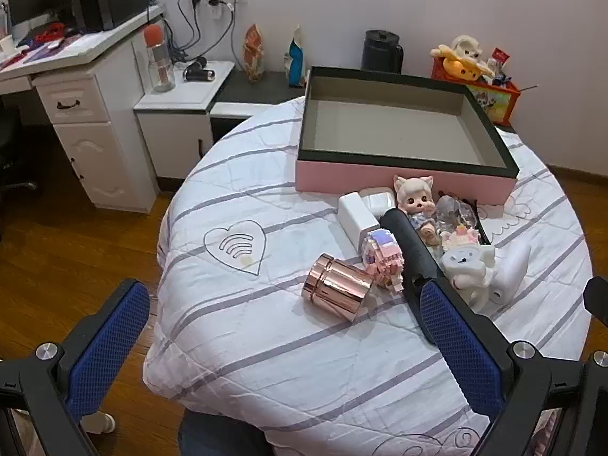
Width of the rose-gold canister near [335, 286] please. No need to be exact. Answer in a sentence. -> A gripper closing on the rose-gold canister near [335, 286] needs an opening of about 5 centimeters.
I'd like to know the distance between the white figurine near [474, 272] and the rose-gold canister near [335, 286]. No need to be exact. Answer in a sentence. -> Between the white figurine near [474, 272] and the rose-gold canister near [335, 286], the distance is 12 centimeters.
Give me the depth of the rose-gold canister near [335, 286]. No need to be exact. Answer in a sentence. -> The distance from the camera to the rose-gold canister near [335, 286] is 26 centimeters.
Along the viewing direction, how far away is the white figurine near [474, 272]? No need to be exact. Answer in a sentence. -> Measured from the camera, the white figurine near [474, 272] is 24 centimeters away.
